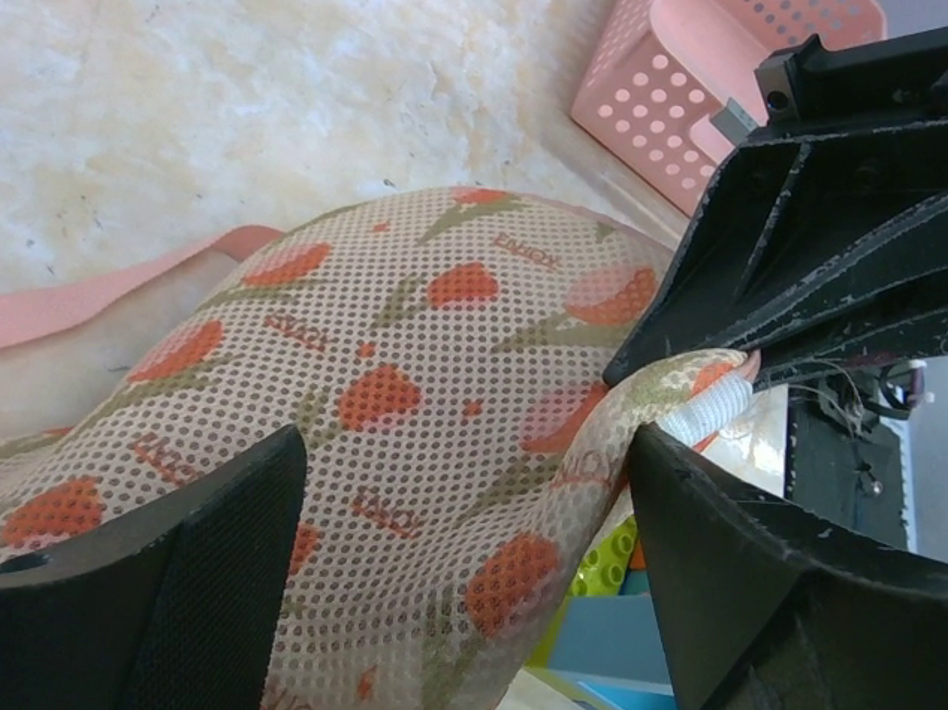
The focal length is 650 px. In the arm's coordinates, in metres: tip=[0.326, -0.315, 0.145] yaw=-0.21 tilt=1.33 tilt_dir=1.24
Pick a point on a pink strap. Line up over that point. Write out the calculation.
Pink strap: pixel (3, 317)
Where the gripper would land: (435, 461)
Gap right in the picture ≈ -0.119 m
Gap up in the picture ≈ 0.060 m
Picture right, in the arm's axes = (cos(yaw), sin(yaw)) = (cos(-0.21), sin(-0.21)) = (0.978, -0.208)
Picture up, in the arm's axes = (-sin(yaw), cos(yaw)) = (0.208, 0.978)
Move = gap right · picture right + gap up · picture up = -0.119 · (0.978, -0.208) + 0.060 · (0.208, 0.978) = (-0.104, 0.083) m
Target = tip + move = (0.326, -0.315) + (-0.104, 0.083) = (0.222, -0.232) m
Length of the move = √((-0.104)² + 0.083²) = 0.133 m
Lined up already (within 0.02 m)? 0.133 ≥ 0.02, so no
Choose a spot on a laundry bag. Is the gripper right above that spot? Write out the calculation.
Laundry bag: pixel (422, 344)
Where the gripper would land: (435, 461)
Gap right in the picture ≈ -0.002 m
Gap up in the picture ≈ 0.036 m
Picture right, in the arm's axes = (cos(yaw), sin(yaw)) = (cos(-0.21), sin(-0.21)) = (0.978, -0.208)
Picture up, in the arm's axes = (-sin(yaw), cos(yaw)) = (0.208, 0.978)
Move = gap right · picture right + gap up · picture up = -0.002 · (0.978, -0.208) + 0.036 · (0.208, 0.978) = (0.006, 0.036) m
Target = tip + move = (0.326, -0.315) + (0.006, 0.036) = (0.332, -0.279) m
Length of the move = √(0.006² + 0.036²) = 0.036 m
Lined up (within 0.02 m)? 0.036 ≥ 0.02, so no
